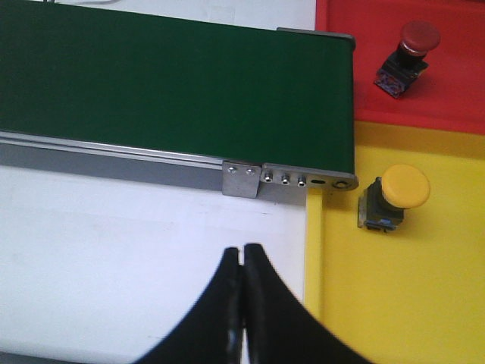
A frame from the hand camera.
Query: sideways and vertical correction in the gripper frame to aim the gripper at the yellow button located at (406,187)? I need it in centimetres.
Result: It's 12.7 centimetres right and 4.4 centimetres down in the gripper's frame.
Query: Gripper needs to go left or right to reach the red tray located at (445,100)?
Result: Right.
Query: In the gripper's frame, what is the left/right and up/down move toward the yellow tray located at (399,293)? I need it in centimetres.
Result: The alignment correction needed for the yellow tray located at (399,293) in the end effector's frame is 13.7 centimetres right and 14.5 centimetres down.
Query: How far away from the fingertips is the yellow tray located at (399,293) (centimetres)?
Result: That's about 26.6 centimetres.
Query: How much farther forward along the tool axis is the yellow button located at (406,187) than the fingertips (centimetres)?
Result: 17.6 centimetres ahead.
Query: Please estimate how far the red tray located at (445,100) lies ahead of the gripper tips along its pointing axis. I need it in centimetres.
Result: I'd say 33.3 centimetres.
